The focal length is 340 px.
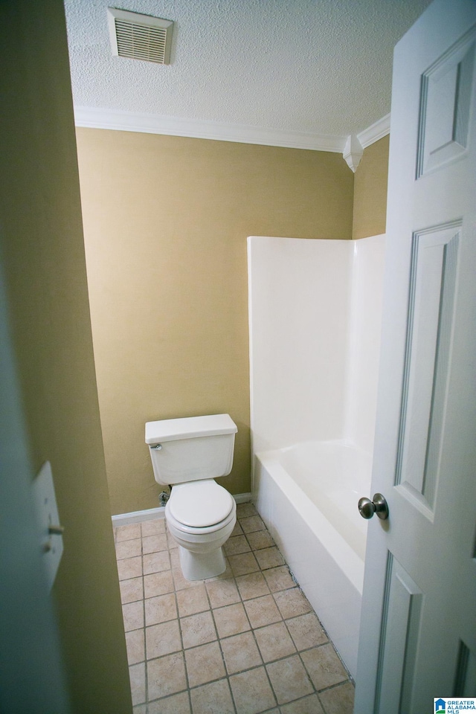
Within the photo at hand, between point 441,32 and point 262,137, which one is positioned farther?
point 262,137

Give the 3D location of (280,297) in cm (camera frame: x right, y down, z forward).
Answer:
(28, -40, 232)

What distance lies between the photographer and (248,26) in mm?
1308

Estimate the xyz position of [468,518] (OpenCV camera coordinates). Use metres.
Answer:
(0.44, 0.31, 0.66)

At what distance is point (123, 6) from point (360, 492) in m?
2.74

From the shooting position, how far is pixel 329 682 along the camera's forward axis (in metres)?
1.40

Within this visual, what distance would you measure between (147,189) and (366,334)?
1678 millimetres

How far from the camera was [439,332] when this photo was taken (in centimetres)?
74

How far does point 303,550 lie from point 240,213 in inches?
78.7

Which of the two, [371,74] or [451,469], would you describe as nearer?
[451,469]

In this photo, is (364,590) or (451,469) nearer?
(451,469)

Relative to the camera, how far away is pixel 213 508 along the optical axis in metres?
1.85

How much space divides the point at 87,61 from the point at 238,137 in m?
0.91

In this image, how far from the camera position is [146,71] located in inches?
61.4

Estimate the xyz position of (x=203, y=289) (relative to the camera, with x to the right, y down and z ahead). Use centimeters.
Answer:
(-22, -44, 223)

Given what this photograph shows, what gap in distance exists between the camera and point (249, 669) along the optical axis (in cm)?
146

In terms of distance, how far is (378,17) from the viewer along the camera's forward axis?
1.27 metres

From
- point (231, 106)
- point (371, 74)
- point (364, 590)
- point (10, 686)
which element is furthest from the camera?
point (231, 106)

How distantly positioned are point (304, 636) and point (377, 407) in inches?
51.6

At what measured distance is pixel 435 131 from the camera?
727 mm

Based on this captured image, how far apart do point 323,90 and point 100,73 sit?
107 cm

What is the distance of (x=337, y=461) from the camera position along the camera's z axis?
2.51 m

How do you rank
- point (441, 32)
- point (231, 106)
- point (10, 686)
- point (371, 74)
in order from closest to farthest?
point (10, 686) → point (441, 32) → point (371, 74) → point (231, 106)
